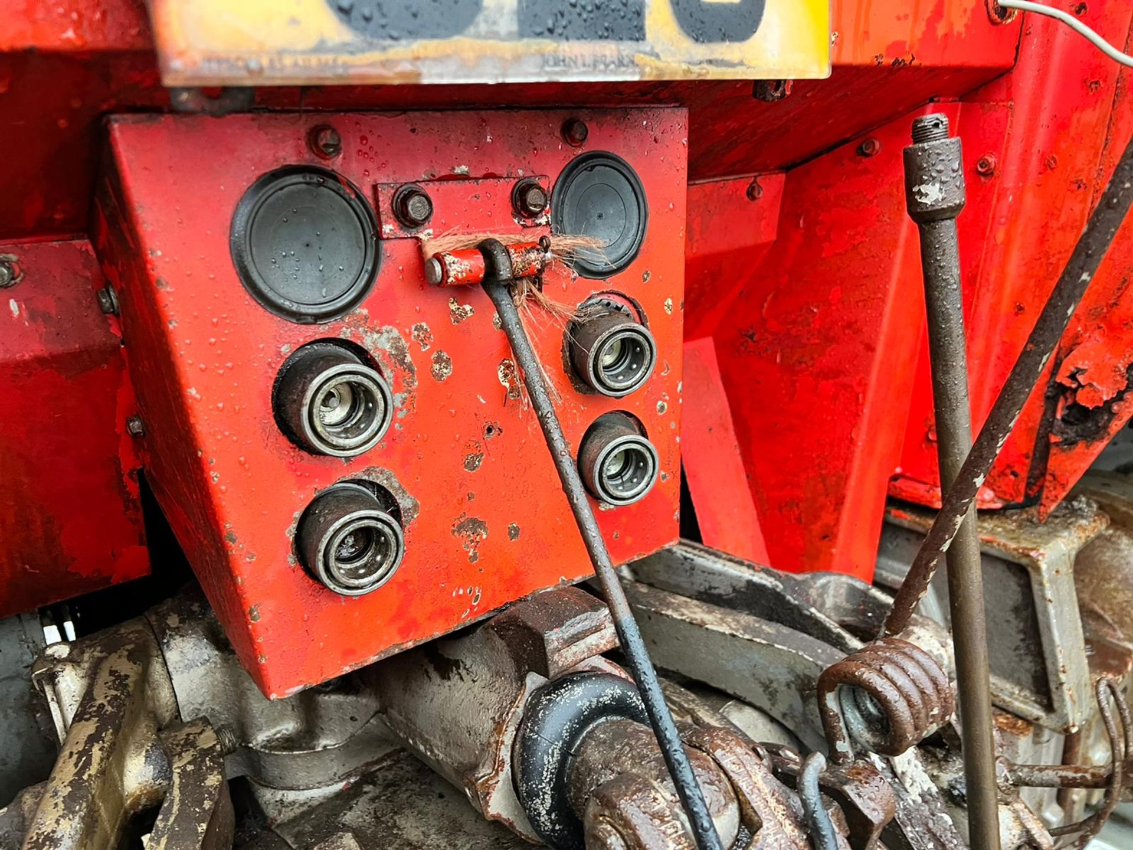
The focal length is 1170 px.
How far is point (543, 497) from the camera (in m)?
0.607
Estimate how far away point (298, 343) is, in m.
0.512
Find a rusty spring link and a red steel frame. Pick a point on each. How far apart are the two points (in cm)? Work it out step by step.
Rusty spring link: at (883, 698), depth ≈ 55.9 cm
Red steel frame: at (413, 345), depth ≈ 54.2 cm
Offset in the image plane ≈ 27.8 cm
Depth offset = 55.9 - 54.2 = 1.7 cm
Total distance = √(offset in the image plane² + depth offset²) = √(27.8² + 1.7²) = 27.9 cm
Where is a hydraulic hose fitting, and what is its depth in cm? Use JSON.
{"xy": [332, 400], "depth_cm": 52.6}
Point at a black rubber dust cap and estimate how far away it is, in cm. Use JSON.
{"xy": [305, 244], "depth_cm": 50.7}
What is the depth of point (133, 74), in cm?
43.9
